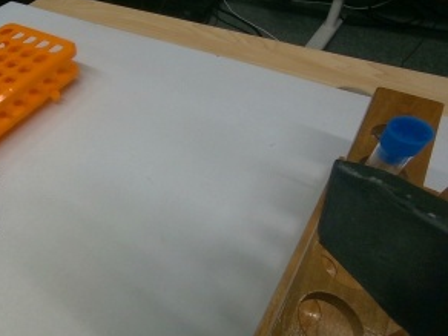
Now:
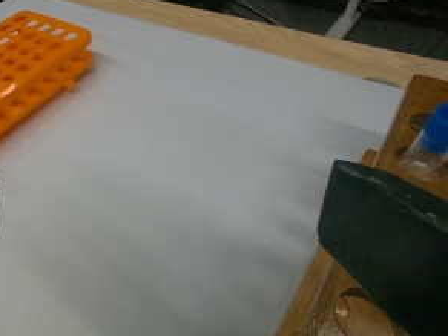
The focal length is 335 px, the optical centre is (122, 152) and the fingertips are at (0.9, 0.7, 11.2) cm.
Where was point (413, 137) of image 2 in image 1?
[372, 148]
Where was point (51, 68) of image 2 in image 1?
[37, 80]
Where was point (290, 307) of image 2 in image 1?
[267, 310]
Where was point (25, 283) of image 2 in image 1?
[18, 286]
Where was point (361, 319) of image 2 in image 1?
[332, 321]
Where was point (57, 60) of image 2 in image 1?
[43, 72]
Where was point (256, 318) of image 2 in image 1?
[236, 321]
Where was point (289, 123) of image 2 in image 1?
[267, 132]
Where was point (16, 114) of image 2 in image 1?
[2, 126]
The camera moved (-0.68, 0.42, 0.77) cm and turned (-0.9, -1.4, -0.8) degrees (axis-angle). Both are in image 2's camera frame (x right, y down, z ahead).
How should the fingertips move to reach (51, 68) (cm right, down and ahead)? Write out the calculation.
In image 1: (37, 80)
Lens distortion: small
With the camera's turn undone = (37, 80) rotated by (0.9, 1.4, 0.8) degrees = (46, 74)
Parallax in y = 74 - 68 = 6 px, too small to triangulate
Depth ~ 34.2 cm
Right of the camera = (x - centre x) * depth / focal length = (51 - 122) * 34.2 / 335 = -7.2 cm
Down from the camera = (y - centre y) * depth / focal length = (68 - 152) * 34.2 / 335 = -8.6 cm
Offset = (right, down, depth) - fingertips = (-7.2, -8.6, 34.2) - (0.9, 0.7, 11.2) = (-8.1, -9.3, 23.0) cm
Between the fingers? no
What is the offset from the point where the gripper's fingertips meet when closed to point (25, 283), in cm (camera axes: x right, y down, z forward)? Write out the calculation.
In image 1: (18, 286)
Lens distortion: small
With the camera's turn undone = (18, 286) rotated by (0.9, 1.4, 0.8) degrees = (26, 278)
Parallax in y = 278 - 283 = -5 px, too small to triangulate
Depth ~ 23.7 cm
Right of the camera = (x - centre x) * depth / focal length = (25 - 122) * 23.7 / 335 = -6.9 cm
Down from the camera = (y - centre y) * depth / focal length = (283 - 152) * 23.7 / 335 = 9.3 cm
Offset = (right, down, depth) - fingertips = (-6.9, 9.3, 23.7) - (0.9, 0.7, 11.2) = (-7.8, 8.6, 12.5) cm
Between the fingers? no
